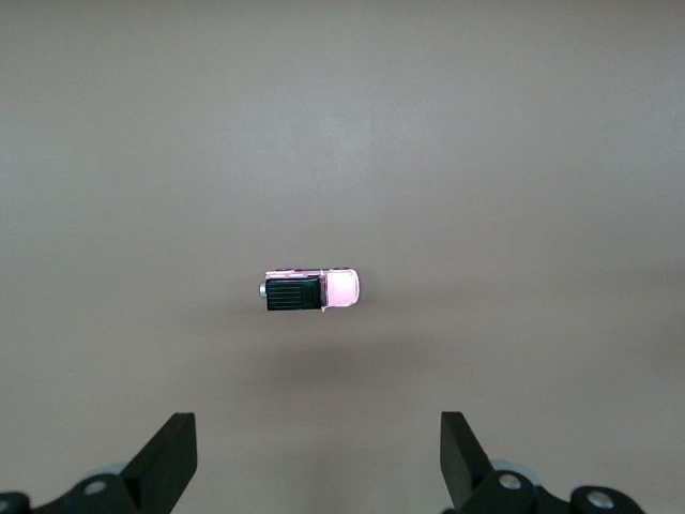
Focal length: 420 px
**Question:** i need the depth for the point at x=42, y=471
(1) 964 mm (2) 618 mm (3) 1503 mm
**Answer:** (2)

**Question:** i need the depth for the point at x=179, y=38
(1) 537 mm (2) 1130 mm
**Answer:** (1)

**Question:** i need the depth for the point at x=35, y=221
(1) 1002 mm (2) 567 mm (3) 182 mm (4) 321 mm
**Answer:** (2)

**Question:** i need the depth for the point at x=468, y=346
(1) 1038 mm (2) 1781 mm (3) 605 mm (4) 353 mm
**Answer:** (3)

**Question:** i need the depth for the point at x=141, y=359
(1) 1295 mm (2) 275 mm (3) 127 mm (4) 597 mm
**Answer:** (4)

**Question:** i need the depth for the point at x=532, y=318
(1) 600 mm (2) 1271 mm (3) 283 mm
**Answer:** (1)

